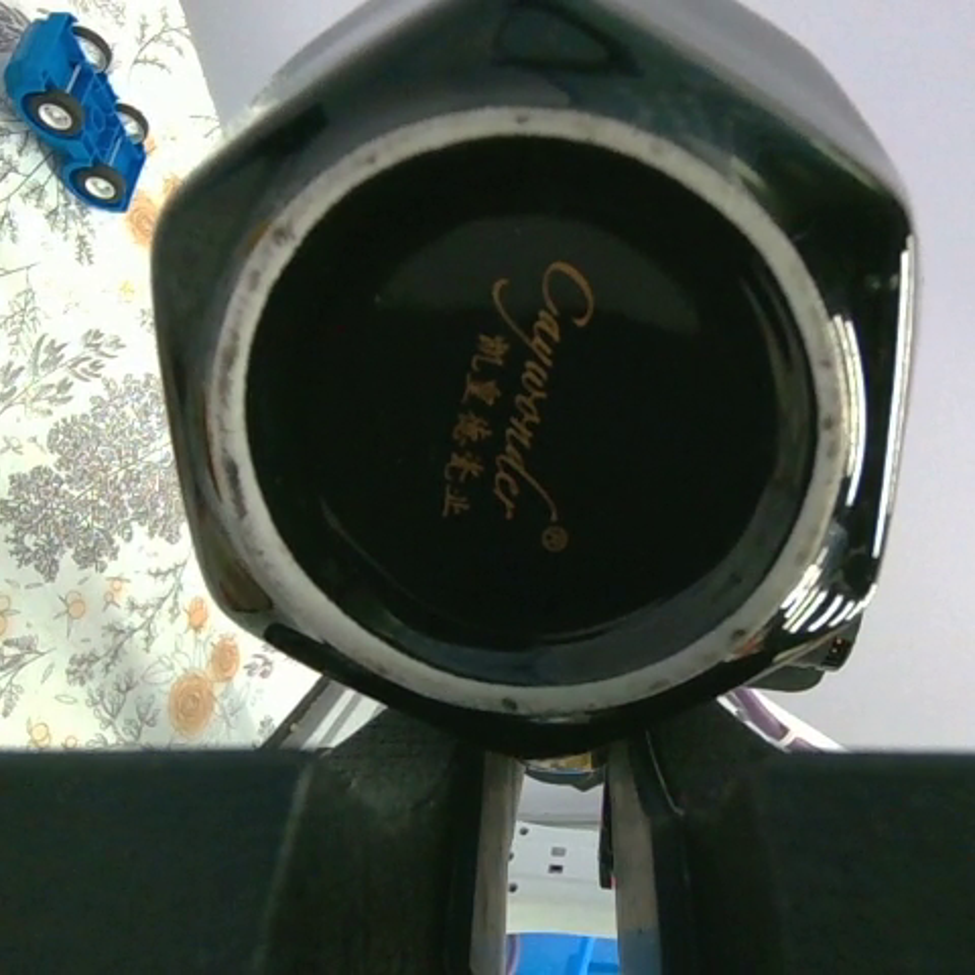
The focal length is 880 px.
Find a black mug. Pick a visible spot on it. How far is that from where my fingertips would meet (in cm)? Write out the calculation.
Where the fingertips would meet: pixel (568, 607), depth ≈ 14.9 cm
Black mug: pixel (537, 263), depth ≈ 7.3 cm
Ahead = object depth − fingertip depth = 7.3 − 14.9 = -7.6 cm
Right of the fingertips ≈ -0.1 cm
Down from the fingertips ≈ -3.8 cm
Total distance = √(ahead² + right² + down²) = √((-7.6)² + (-0.1)² + (-3.8)²) = 8.5 cm
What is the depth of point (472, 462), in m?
0.079
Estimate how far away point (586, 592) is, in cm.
8.1
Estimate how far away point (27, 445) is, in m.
0.450
